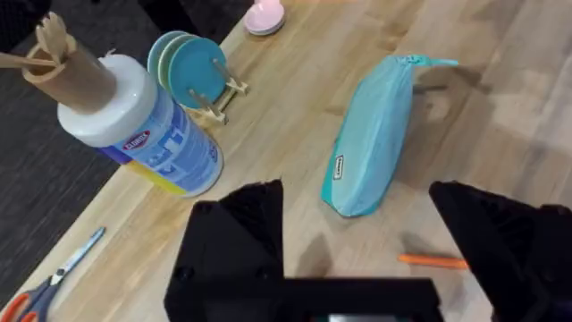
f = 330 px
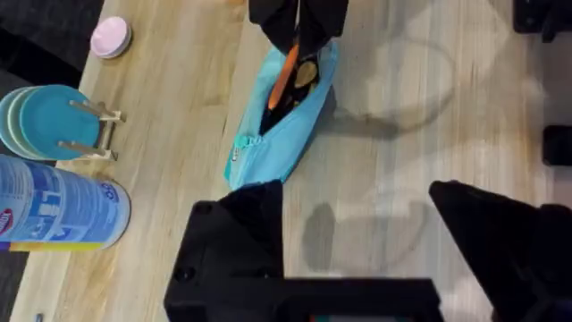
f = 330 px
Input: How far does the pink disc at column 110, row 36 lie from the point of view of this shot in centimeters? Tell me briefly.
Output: Depth: 59 centimetres.
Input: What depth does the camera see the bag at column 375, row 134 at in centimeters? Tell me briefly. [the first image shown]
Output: 39 centimetres.
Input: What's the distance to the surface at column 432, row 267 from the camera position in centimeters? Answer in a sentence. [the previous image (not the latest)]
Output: I'd estimate 40 centimetres.
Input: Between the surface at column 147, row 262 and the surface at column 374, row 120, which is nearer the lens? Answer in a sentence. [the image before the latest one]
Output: The surface at column 374, row 120 is the nearer one.
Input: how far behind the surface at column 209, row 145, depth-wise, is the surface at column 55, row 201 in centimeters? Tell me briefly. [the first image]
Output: 123 centimetres more distance.
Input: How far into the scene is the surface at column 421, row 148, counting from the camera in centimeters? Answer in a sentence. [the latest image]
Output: I'd estimate 41 centimetres.
